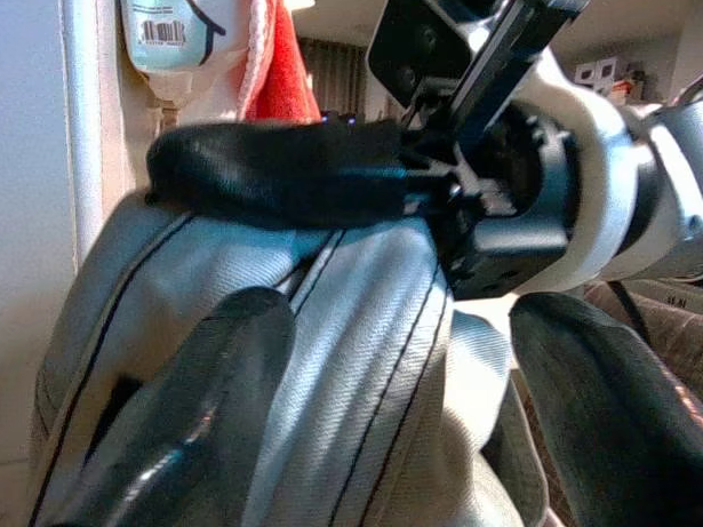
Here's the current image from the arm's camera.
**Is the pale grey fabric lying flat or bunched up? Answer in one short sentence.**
The fabric is bunched up in folds.

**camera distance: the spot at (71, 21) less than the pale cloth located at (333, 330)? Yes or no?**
no

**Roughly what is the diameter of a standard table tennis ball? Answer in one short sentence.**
A standard table tennis ball is about 40 millimetres in diameter.

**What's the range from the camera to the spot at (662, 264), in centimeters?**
approx. 13.7 centimetres

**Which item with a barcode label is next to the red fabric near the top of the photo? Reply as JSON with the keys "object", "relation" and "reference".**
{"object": "bottle", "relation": "next to", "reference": "red fabric"}

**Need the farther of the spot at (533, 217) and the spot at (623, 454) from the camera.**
the spot at (533, 217)

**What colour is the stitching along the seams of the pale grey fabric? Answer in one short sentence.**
The stitching is black.

